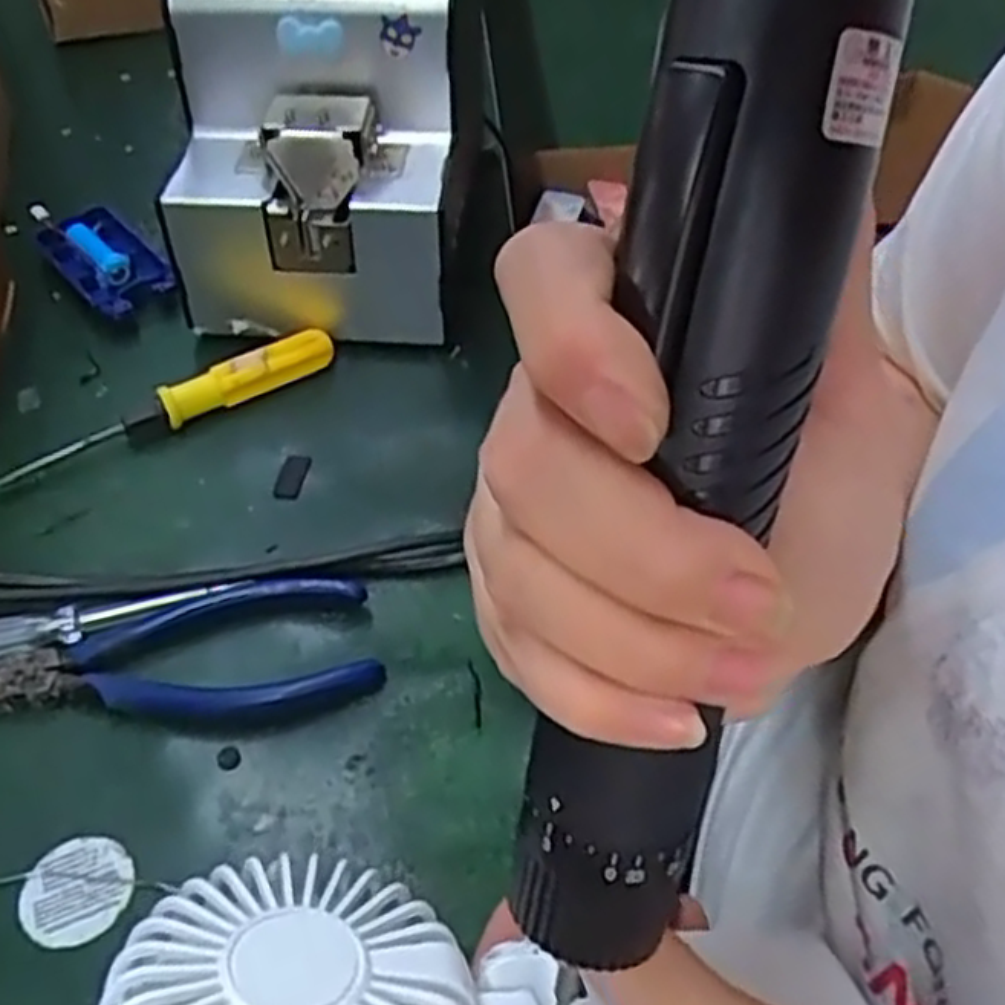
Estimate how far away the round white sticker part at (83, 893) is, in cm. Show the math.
Edges: (19, 893), (134, 893)
Actual span ~ 3.5 cm
Apparent span = 134 - 19 = 115 px
Focal length ~ 1040 px
Distance = focal length * actual span / apparent span = 1040 * 3.5 / 115 = 31.7 cm
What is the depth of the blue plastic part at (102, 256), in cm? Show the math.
Edges: (32, 204), (136, 308)
Actual span ~ 7.7 cm
Apparent span = sqrt((136 - 32)**2 + (308 - 204)**2) = 147 px
Distance = focal length * actual span / apparent span = 1040 * 7.7 / 147 = 54.5 cm
